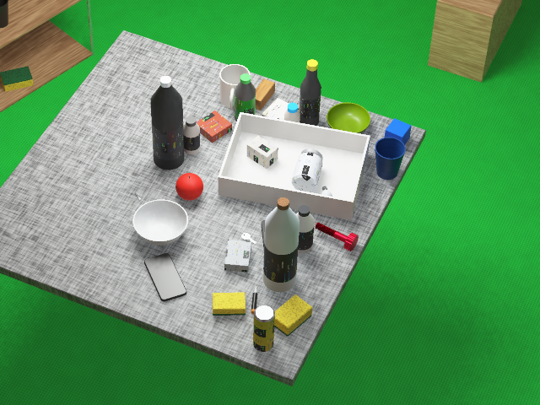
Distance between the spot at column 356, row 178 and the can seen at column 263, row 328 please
0.67 m.
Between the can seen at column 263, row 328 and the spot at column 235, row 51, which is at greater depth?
The spot at column 235, row 51.
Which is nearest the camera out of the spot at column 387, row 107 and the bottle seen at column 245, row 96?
The bottle seen at column 245, row 96.
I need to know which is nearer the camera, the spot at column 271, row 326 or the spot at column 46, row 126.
The spot at column 271, row 326.
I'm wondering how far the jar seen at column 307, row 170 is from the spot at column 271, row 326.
0.57 m.
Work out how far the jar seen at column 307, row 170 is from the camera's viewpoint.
4.01 m.
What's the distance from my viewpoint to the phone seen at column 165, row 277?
3.83 m.
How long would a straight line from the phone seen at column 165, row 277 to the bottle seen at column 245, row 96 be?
0.62 m.
